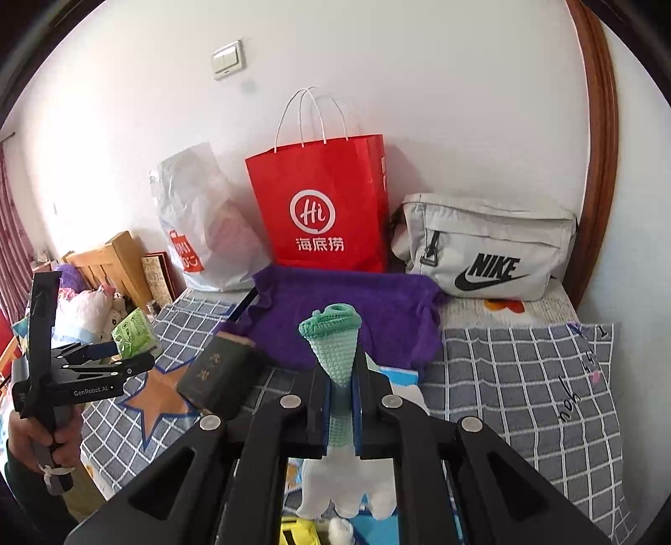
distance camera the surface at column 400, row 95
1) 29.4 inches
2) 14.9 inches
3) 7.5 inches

2)

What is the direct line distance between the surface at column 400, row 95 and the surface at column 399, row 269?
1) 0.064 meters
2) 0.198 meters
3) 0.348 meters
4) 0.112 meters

3)

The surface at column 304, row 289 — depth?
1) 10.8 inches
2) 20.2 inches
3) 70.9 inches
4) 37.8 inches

2)

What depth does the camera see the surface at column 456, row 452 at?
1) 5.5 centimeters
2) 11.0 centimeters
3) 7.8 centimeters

1)

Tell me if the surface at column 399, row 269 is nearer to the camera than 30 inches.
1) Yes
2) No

1)

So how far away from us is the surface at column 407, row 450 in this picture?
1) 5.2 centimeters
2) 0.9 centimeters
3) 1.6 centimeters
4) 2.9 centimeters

1)

